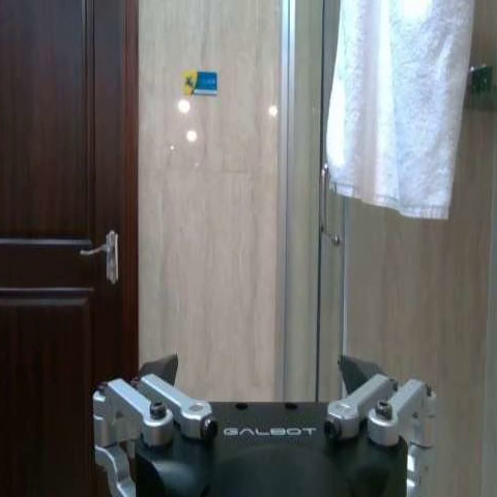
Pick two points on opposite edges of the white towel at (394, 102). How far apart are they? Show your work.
Real size ≈ 24.4 cm
Edges: (332, 95), (461, 110)
Size in pixels = sqrt((461 - 332)^2 + (110 - 95)^2) = 130 px
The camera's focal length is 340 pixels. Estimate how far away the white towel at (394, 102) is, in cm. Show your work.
Distance from the camera = focal length * real size / size in pixels = 340 * 24.4 / 130 = 63.8 cm
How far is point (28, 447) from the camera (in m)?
1.311
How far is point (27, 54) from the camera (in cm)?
126.9
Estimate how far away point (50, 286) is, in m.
1.297
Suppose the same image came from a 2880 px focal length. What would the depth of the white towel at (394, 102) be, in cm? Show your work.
Distance from the camera = focal length * real size / size in pixels = 2880 * 24.4 / 130 = 540.6 cm
